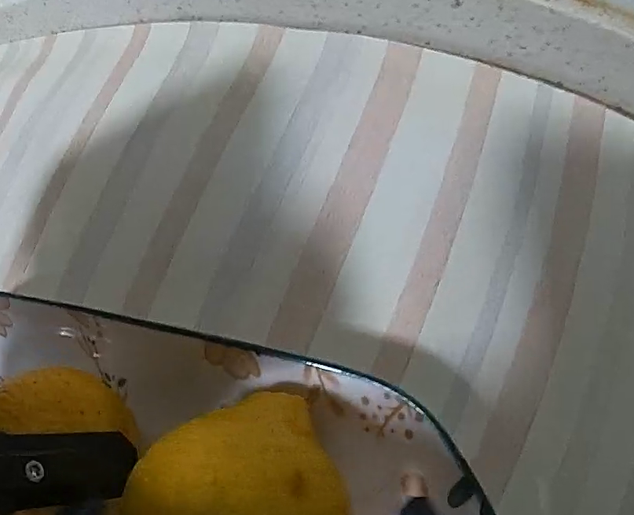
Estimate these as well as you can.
Tell me the distance from the camera to pixel (482, 68). Reply in plain English.
Answer: From where the picture was taken, pixel (482, 68) is about 192 mm away.
What's the z-distance of pixel (573, 486) from the camera? Reply in plain English.
Answer: From the lens, pixel (573, 486) is about 133 mm away.
What's the camera depth reading for pixel (259, 155)? Reply in plain English.
Answer: Seen from the camera, pixel (259, 155) lies at a depth of 197 mm.
